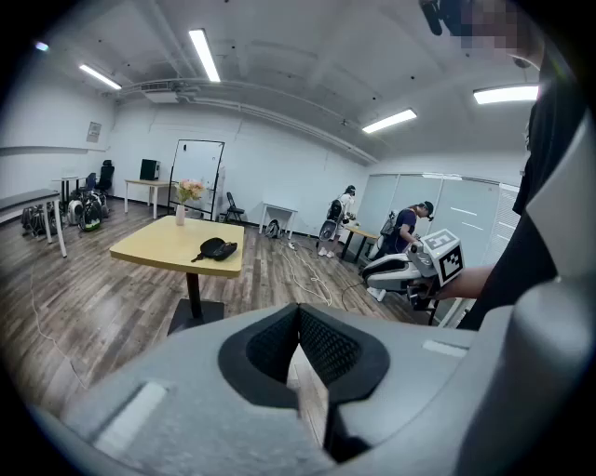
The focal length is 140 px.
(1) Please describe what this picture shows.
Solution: The picture shows a wide-angle view from a gripper in a white-walled room with a wooden floor, where a yellow-topped table holds a vase of flowers and a black item, and several people are standing on the right side.
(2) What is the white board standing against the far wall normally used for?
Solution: It is normally used for writing and drawing with erasable markers.
(3) How far does the spot at pixel (x=218, y=250) lie from the point of view of this shot, in m?
Solution: 0.57
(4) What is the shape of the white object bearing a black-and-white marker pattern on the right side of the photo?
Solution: It is shaped like a box or cube.
